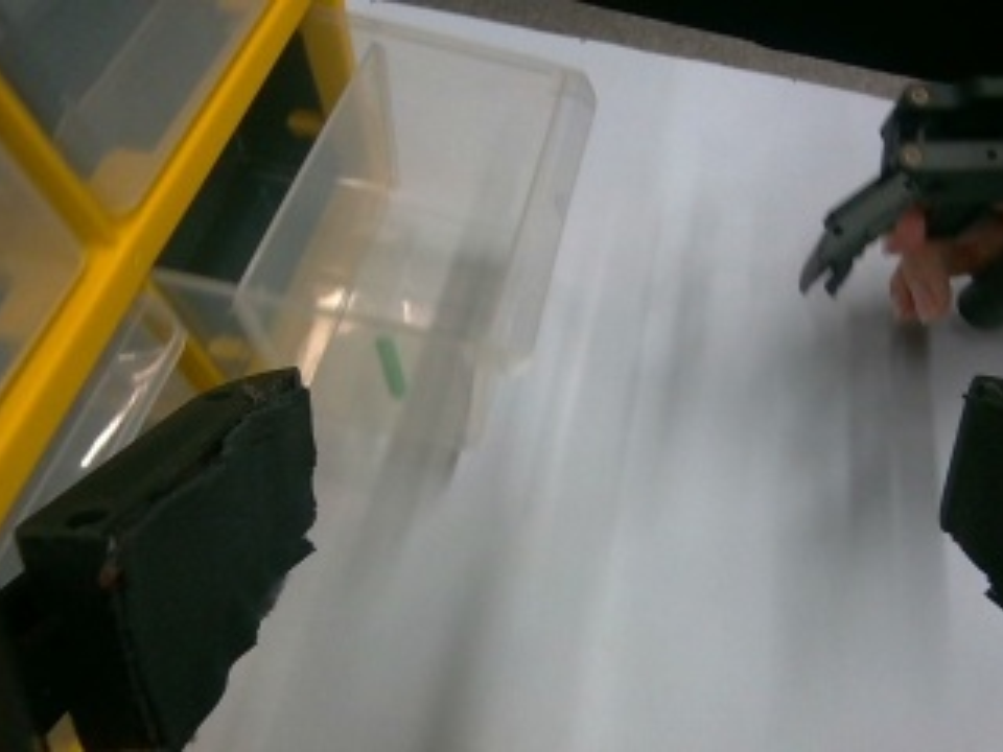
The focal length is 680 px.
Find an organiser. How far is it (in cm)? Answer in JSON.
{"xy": [396, 283], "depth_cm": 30.6}
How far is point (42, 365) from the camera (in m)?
0.148
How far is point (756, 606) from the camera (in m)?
0.257
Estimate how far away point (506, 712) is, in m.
0.231
